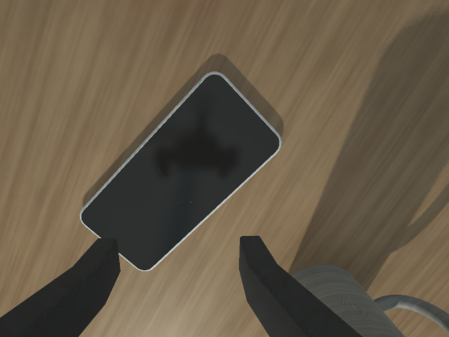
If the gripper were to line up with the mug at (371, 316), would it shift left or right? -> The side of the gripper that the mug at (371, 316) is on is the right.
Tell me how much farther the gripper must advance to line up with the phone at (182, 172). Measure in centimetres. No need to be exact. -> Only counting the approach direction, the phone at (182, 172) is forward of the fingertip plane by 9 centimetres.
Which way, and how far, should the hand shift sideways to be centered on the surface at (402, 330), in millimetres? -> Seen from the wrist camera, the surface at (402, 330) is offset from the fingertips by 199 millimetres right.
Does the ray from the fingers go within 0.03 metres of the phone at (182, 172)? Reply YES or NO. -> YES
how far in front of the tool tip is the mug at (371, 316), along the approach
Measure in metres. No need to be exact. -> The remaining forward travel before the fingers are even with the mug at (371, 316) is 0.03 metres.
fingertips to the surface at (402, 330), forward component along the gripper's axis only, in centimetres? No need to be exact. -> Depth-wise, along the approach, the surface at (402, 330) lies in front of the fingers by 9 centimetres.
